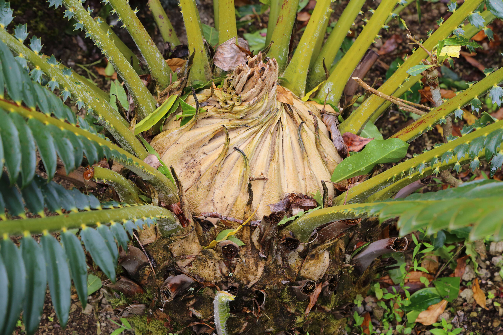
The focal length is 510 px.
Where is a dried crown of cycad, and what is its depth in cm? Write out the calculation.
Location: (254, 139)
Edges: (159, 154), (328, 137)
Size in pixels = √((328 - 159)² + (154 - 137)²) = 170 px
Real size ≈ 32.9 cm
Distance from the camera = focal length · real size / size in pixels = 510 · 32.9 / 170 = 98.7 cm
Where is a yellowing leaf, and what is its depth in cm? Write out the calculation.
Location: (228, 233)
Edges: (203, 248), (258, 208)
Size in pixels = √((258 - 203)² + (248 - 208)²) = 68 px
Real size ≈ 12.6 cm
Distance from the camera = focal length · real size / size in pixels = 510 · 12.6 / 68 = 94.5 cm
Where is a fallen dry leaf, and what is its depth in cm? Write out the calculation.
Location: (230, 54)
Edges: (215, 65), (247, 42)
Size in pixels = √((247 - 215)² + (65 - 42)²) = 39 px
Real size ≈ 8.4 cm
Distance from the camera = focal length · real size / size in pixels = 510 · 8.4 / 39 = 109.8 cm
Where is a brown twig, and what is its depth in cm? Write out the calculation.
Location: (392, 99)
Edges: (352, 79), (424, 114)
Size in pixels = √((424 - 352)² + (114 - 79)²) = 80 px
Real size ≈ 15.8 cm
Distance from the camera = focal length · real size / size in pixels = 510 · 15.8 / 80 = 100.7 cm
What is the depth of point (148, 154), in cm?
100.0
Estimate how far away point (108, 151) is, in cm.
73.9
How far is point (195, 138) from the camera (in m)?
0.994
